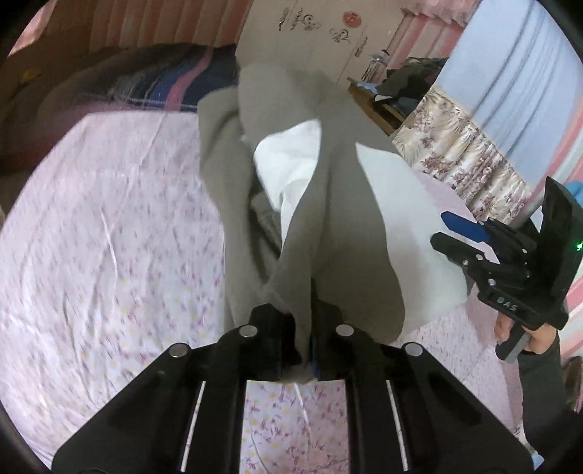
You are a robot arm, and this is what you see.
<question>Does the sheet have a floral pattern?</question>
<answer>Yes, the sheet is printed with small flowers.</answer>
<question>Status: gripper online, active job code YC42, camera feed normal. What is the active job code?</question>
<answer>The active job code is YC42.</answer>
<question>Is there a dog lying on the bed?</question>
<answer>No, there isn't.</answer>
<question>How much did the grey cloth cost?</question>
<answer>The photo can't show what the grey cloth cost.</answer>
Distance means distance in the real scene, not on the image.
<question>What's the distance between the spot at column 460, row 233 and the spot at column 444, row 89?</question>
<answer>Roughly 46.5 centimeters.</answer>
